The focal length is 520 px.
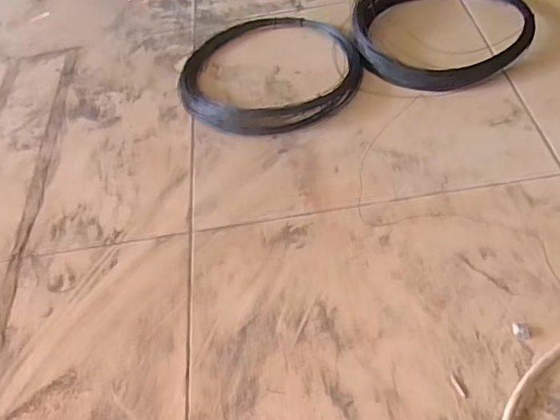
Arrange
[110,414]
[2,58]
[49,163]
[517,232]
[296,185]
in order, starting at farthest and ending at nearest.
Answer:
1. [2,58]
2. [49,163]
3. [296,185]
4. [517,232]
5. [110,414]

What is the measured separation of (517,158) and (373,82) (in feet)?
0.78

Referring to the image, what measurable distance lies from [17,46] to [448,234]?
0.85m

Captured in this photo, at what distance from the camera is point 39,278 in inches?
26.50

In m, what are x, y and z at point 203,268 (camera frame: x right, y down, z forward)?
(-0.095, 0.073, 0.645)

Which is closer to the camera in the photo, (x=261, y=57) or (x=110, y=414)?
(x=110, y=414)

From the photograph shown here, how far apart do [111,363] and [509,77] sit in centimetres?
65.6

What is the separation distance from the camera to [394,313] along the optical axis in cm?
57.4

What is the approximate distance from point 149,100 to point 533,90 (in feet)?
1.91

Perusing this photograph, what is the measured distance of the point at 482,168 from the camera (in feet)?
2.20

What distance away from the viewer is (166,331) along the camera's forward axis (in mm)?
600

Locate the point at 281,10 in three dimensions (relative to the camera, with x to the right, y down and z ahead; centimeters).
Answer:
(0.3, -35.2, 91.5)

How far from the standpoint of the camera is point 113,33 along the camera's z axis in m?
0.96

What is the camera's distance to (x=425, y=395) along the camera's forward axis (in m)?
0.52

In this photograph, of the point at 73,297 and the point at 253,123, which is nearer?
the point at 73,297

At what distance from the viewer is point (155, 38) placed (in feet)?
3.08

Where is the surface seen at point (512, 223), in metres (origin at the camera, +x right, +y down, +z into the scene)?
(0.276, 0.016, 0.616)

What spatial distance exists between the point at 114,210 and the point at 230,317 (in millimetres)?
244

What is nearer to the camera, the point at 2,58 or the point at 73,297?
the point at 73,297

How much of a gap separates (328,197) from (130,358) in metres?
0.31

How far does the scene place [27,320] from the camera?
0.64 m

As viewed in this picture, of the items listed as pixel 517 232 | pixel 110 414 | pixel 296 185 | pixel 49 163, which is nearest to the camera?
pixel 110 414

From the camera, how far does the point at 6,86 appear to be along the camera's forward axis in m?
0.92
